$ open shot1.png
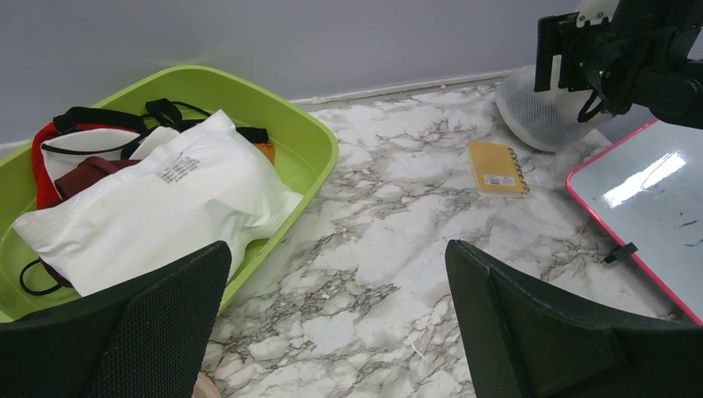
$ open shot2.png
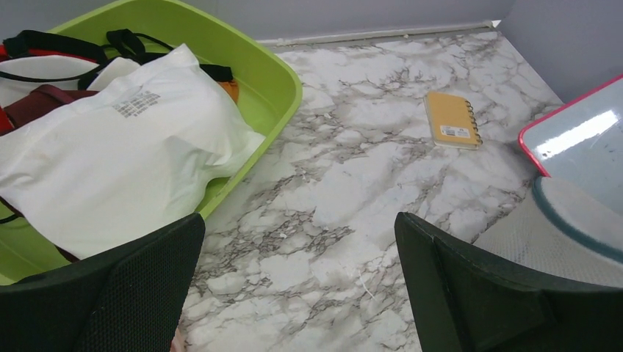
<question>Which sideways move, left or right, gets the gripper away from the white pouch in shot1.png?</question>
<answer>right</answer>
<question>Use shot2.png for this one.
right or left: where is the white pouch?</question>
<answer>left</answer>
